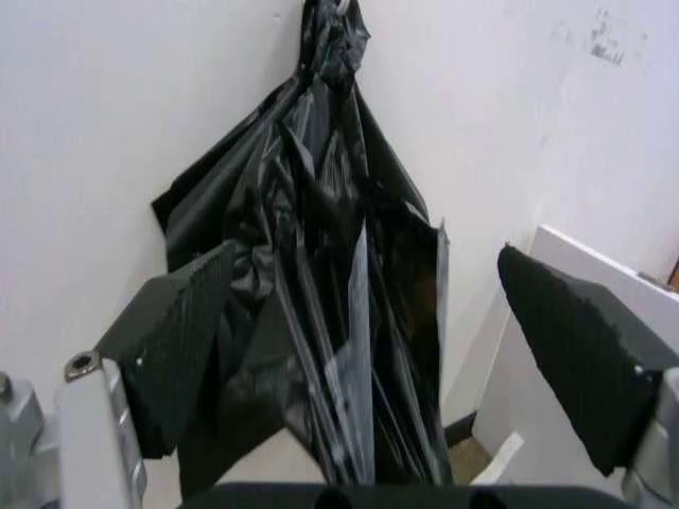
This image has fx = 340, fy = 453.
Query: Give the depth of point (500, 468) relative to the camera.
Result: From where the picture was taken, point (500, 468) is about 70.8 centimeters away.
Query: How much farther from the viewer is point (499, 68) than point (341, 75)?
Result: The camera's distance to point (499, 68) is greater than its distance to point (341, 75) by 16.8 centimeters.
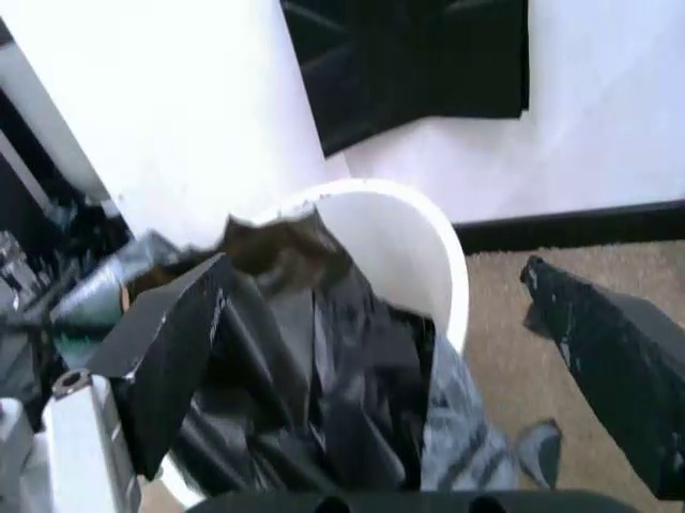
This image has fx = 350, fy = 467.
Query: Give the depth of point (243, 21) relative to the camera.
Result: From where the picture was taken, point (243, 21) is about 55.4 centimeters away.
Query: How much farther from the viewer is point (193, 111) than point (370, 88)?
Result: The camera's distance to point (193, 111) is greater than its distance to point (370, 88) by 14.9 centimeters.
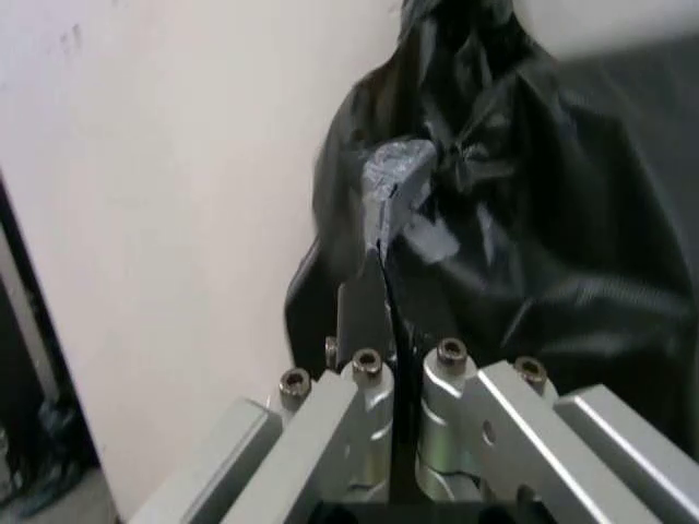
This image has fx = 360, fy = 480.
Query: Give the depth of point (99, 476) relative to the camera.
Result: From where the picture was taken, point (99, 476) is about 95.2 centimeters away.
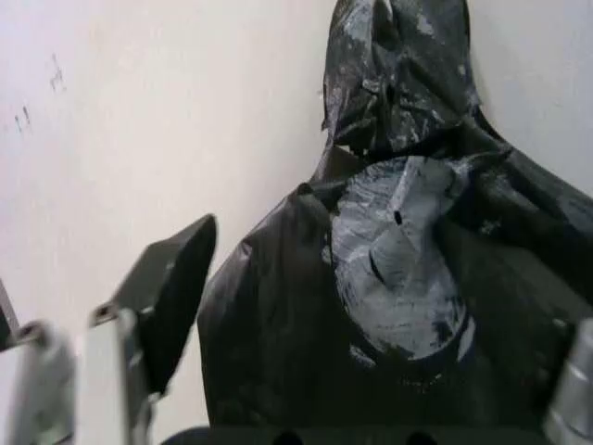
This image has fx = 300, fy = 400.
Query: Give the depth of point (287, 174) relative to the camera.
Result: From where the picture was taken, point (287, 174) is about 21.1 centimeters away.
